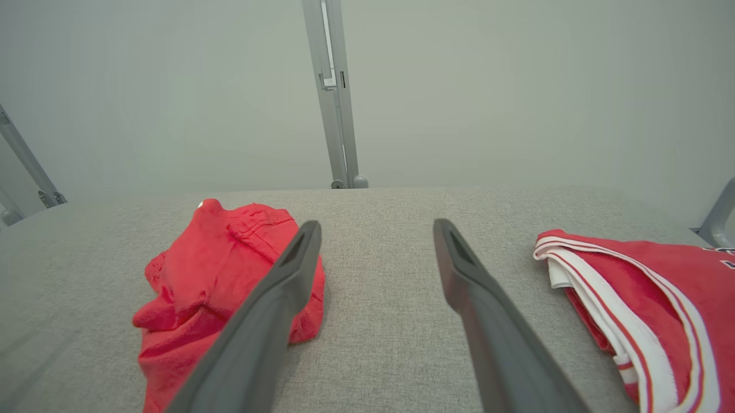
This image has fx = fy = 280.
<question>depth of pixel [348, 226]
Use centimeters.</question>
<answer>around 33cm</answer>
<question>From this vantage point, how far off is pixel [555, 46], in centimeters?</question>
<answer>around 54cm</answer>
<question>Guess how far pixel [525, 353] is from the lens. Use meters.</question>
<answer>around 0.06m</answer>
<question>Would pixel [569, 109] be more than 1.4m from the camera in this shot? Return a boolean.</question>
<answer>false</answer>
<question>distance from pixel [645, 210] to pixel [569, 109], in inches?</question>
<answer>around 14in</answer>
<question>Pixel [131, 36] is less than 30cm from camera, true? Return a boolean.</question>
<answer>false</answer>
